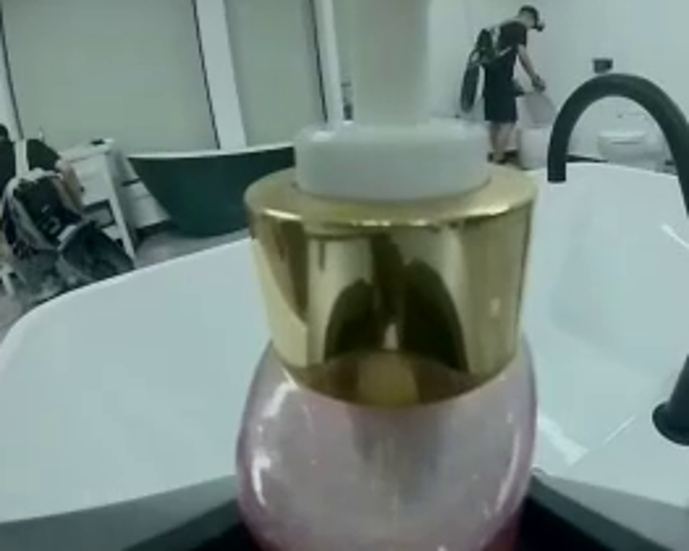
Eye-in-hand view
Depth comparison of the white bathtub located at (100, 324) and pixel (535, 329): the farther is pixel (535, 329).
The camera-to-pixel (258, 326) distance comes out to 0.8 m.
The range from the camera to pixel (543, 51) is 3.7 m.
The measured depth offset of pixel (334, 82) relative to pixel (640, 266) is 2.7 m.
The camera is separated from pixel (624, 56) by 2.8 m.
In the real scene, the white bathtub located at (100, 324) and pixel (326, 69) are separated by 3.5 m, point to point.
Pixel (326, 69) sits 3.5 m from the camera.
